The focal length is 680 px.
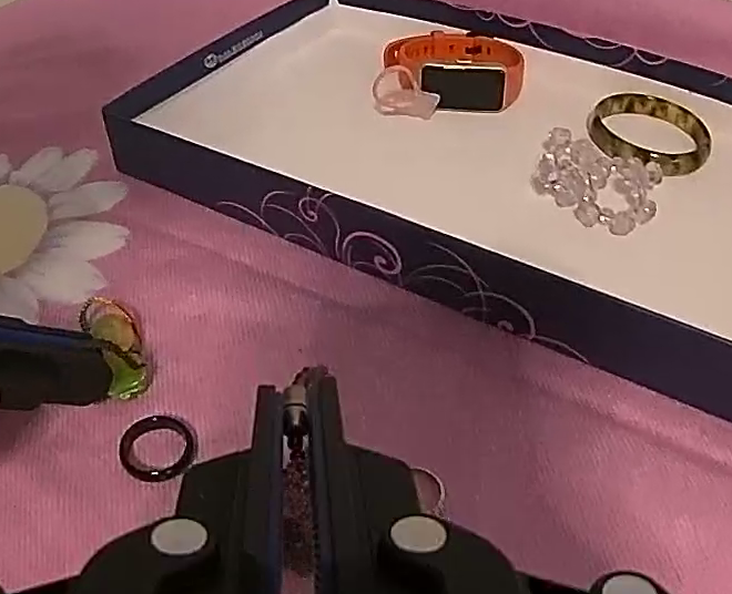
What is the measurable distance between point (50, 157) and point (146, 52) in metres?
0.12

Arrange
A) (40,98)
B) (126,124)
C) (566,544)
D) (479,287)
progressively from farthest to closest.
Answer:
(40,98)
(126,124)
(479,287)
(566,544)

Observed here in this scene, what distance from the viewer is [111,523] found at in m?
0.17

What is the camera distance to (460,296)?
225 millimetres

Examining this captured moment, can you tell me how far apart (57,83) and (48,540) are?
0.30 m

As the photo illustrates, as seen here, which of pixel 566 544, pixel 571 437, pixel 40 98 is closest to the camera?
pixel 566 544

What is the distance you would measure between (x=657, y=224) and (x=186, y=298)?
18.8 cm

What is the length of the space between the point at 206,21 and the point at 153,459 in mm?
335

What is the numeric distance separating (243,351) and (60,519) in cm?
8.0

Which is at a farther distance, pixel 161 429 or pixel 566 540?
pixel 161 429

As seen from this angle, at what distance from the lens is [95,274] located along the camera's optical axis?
245 millimetres

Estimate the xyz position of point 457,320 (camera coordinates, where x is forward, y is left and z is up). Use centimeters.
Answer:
(22.7, -3.1, -0.8)

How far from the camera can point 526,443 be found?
0.19 m

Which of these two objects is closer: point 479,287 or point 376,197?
point 479,287

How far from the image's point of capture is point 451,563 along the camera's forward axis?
0.08 m

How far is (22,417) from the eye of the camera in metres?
0.20

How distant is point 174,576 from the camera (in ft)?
0.23

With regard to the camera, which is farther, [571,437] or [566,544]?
[571,437]

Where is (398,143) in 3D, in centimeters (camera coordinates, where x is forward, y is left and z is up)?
(30.5, -1.6, 7.0)

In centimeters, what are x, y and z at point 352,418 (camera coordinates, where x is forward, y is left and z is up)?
(20.0, 0.4, -3.6)

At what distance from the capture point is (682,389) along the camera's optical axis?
0.641 feet

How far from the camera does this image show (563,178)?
0.28 meters

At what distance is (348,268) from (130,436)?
3.89 inches
